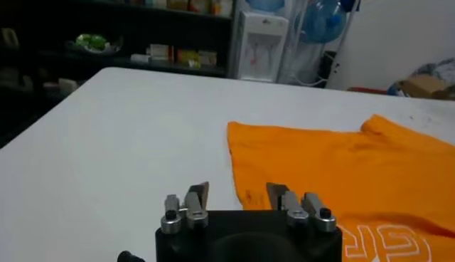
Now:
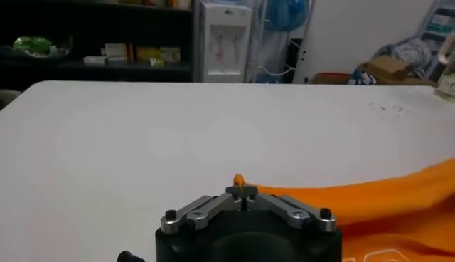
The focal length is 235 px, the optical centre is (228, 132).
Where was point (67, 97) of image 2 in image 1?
[129, 82]
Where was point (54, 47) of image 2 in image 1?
[108, 44]
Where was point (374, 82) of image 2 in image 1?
hidden
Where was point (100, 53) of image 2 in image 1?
[145, 52]
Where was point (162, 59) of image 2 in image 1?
[199, 62]
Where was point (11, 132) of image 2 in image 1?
[90, 103]
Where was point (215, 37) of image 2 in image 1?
[251, 44]
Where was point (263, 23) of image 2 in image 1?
[298, 35]
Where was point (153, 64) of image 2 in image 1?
[191, 65]
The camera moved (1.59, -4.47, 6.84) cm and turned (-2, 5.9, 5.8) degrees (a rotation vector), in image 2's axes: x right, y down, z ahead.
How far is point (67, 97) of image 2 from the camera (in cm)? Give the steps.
Match in image 1: (129, 82)
Lens distortion: small
With the camera's turn undone = (129, 82) rotated by (2, -5.9, -5.8) degrees = (93, 83)
Disparity in x = 93 − 67 = 26 px
Pixels from centre = 93 − 228 = -135 px
Depth = (focal length × move right − pixels from centre × move ahead) / disparity = (235 × 1.59 − (-135) × 6.84) / 26 = (373.65 − (-923.4)) / 26 = 1297.05 / 26 = 49.9 cm
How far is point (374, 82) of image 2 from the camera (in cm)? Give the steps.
Match in image 1: hidden, so can't triangulate
Estimated depth ≈ 195.0 cm
